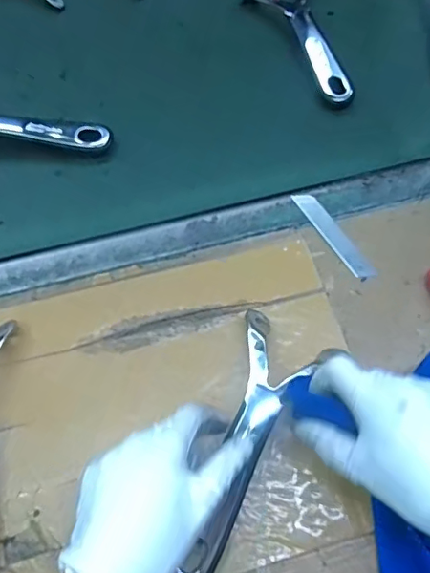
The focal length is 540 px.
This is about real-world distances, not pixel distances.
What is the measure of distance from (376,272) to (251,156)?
0.557 ft

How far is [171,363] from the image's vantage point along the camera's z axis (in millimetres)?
447

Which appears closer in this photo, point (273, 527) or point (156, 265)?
point (273, 527)

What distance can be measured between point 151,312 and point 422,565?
268 mm

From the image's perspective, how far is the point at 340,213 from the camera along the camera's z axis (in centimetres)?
49.8

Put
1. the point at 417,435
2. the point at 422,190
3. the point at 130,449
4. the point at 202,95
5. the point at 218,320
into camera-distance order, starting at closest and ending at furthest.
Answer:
1. the point at 417,435
2. the point at 130,449
3. the point at 218,320
4. the point at 422,190
5. the point at 202,95

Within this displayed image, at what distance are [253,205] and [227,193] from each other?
3.1 centimetres

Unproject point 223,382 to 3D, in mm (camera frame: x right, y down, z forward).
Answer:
(7, 78, 442)

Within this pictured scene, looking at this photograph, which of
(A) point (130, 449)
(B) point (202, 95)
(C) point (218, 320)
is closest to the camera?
(A) point (130, 449)

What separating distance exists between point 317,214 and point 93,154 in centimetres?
22.8

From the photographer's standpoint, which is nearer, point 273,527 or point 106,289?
point 273,527

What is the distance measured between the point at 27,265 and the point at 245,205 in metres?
0.208

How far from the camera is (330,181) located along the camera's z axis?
1.686 ft

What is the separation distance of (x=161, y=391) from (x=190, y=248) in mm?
130

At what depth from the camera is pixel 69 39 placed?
608mm

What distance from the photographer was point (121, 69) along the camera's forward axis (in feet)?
1.920

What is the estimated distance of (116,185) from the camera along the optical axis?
20.23 inches

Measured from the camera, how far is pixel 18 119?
21.65 inches

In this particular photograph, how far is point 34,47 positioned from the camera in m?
0.600

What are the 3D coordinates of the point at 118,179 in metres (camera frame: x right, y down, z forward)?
(-0.094, -0.105, 0.517)

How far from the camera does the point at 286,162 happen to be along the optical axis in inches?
20.77

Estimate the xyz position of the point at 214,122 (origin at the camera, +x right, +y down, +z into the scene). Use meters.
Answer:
(-0.001, -0.169, 0.542)
